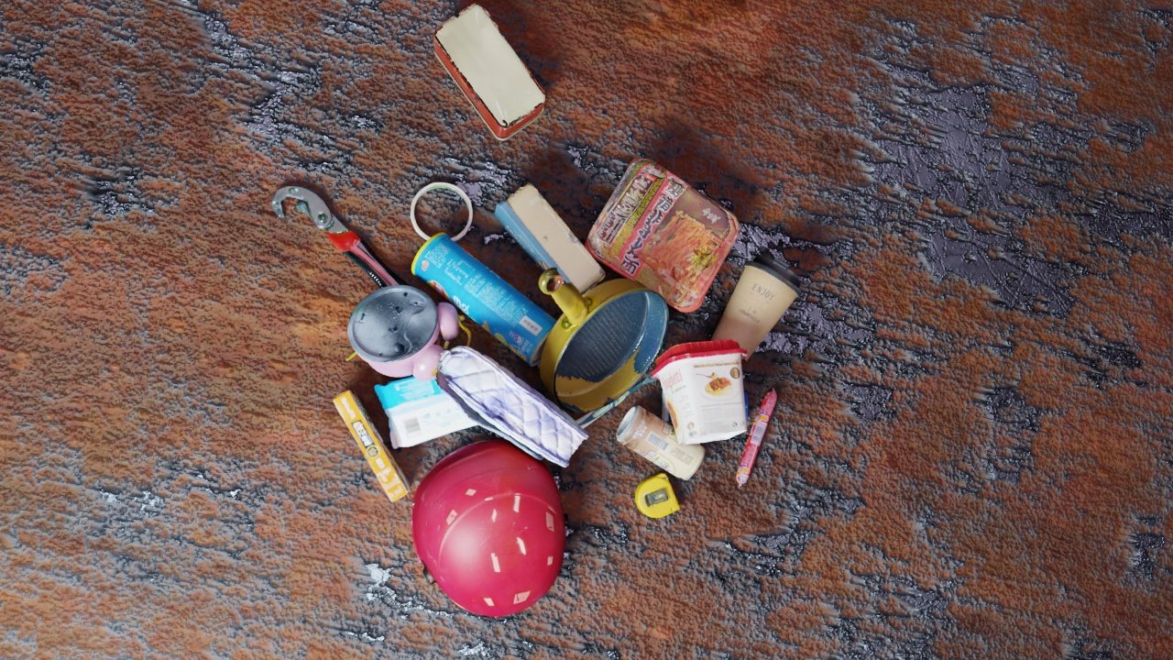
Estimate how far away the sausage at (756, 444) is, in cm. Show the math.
Opposite edges: (773, 389), (739, 486)
Real span across the view ≈ 15.0 cm
Span in pixels = √((773 − 739)² + (486 − 389)²) = 103 px
Focal length ≈ 840 px
Depth = focal length × real span / span in pixels = 840 × 15.0 / 103 = 122.3 cm
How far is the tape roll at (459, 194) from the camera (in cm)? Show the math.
Opposite edges: (409, 211), (473, 211)
Real span across the view ≈ 9.0 cm
Span in pixels = 473 − 409 = 64 px
Depth = focal length × real span / span in pixels = 840 × 9.0 / 64 = 118.1 cm
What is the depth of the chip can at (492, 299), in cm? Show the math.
Opposite edges: (420, 247), (543, 343)
Real span across the view ≈ 20.8 cm
Span in pixels = √((543 − 420)² + (343 − 247)²) = 156 px
Depth = focal length × real span / span in pixels = 840 × 20.8 / 156 = 112.0 cm
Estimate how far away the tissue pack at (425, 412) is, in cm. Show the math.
Opposite edges: (392, 447), (475, 421)
Real span across the view ≈ 11.7 cm
Span in pixels = √((475 − 392)² + (447 − 421)²) = 87 px
Depth = focal length × real span / span in pixels = 840 × 11.7 / 87 = 113.0 cm
